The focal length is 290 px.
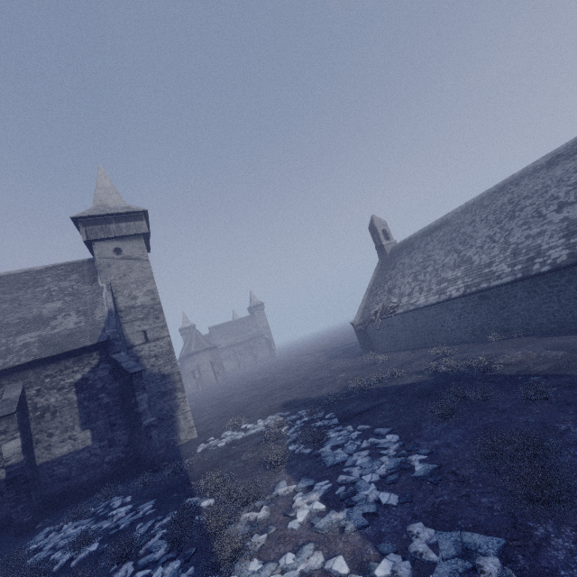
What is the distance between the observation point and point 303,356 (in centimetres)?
4922

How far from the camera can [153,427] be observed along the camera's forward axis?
14.1m

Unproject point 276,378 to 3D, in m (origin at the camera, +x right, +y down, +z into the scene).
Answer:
(-1.39, 10.25, 32.97)

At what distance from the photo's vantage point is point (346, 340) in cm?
5141

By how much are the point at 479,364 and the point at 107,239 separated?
21968 mm

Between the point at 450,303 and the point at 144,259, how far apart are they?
20314 millimetres

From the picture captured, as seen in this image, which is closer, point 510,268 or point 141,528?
point 141,528

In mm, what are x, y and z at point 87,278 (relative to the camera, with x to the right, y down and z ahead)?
(-12766, -660, 18359)

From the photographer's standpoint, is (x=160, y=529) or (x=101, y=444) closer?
(x=160, y=529)

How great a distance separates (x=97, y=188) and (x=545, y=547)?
2603 cm

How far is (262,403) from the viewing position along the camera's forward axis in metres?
21.2

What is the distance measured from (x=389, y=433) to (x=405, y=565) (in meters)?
5.03

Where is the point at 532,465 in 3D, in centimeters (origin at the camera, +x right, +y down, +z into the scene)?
(440, 320, 521)

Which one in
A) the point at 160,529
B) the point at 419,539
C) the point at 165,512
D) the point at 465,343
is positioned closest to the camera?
the point at 419,539

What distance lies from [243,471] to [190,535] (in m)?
3.34

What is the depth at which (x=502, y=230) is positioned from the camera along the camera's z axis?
17312 millimetres

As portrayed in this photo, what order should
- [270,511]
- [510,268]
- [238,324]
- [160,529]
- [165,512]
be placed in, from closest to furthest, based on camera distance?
[270,511]
[160,529]
[165,512]
[510,268]
[238,324]

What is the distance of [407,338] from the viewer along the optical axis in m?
22.4

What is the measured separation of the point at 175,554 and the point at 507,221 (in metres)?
21.7

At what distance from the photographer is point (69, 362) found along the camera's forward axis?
14.7 metres

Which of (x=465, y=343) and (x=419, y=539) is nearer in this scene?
(x=419, y=539)

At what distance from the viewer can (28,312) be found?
630 inches

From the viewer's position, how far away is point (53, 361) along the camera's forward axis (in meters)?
14.4
